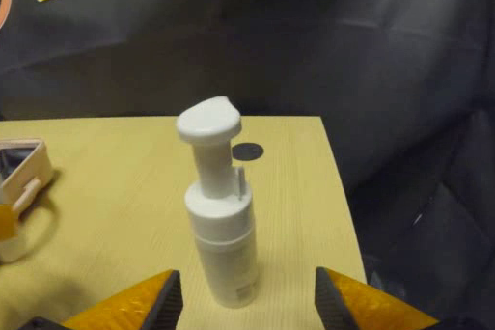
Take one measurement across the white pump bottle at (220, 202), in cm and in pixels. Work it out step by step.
Real size ≈ 4.4 cm
Endpoints: (186, 207), (251, 198)
Size in pixels = √((251 − 186)² + (207 − 198)²) = 66 px
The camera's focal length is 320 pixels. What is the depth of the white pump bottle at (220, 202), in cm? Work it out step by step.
Depth = focal length × real size ÷ size in pixels = 320 × 4.4 ÷ 66 = 21.3 cm
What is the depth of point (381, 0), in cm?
52.0
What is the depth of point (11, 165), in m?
0.478
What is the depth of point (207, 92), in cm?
69.8
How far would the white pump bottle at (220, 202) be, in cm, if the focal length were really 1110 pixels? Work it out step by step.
Depth = focal length × real size ÷ size in pixels = 1110 × 4.4 ÷ 66 = 74.0 cm
